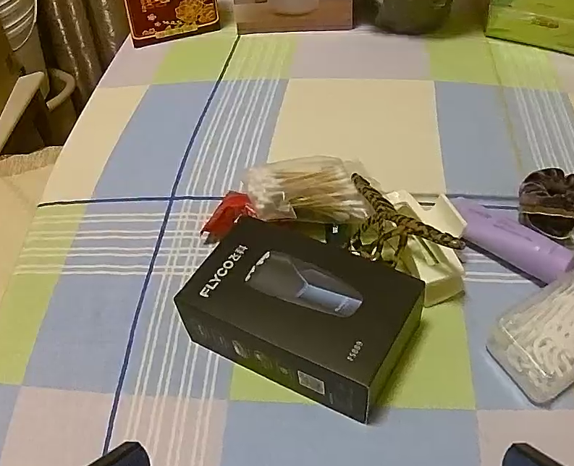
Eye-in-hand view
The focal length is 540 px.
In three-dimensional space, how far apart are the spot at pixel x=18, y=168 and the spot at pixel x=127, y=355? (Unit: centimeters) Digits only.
75.6
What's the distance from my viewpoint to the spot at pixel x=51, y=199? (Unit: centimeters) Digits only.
44.5
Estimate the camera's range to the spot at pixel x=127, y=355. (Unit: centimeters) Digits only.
33.4
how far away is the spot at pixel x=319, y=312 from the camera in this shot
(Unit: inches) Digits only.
11.5
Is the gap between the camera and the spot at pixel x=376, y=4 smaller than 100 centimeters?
yep
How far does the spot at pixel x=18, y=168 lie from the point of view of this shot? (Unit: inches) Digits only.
36.8
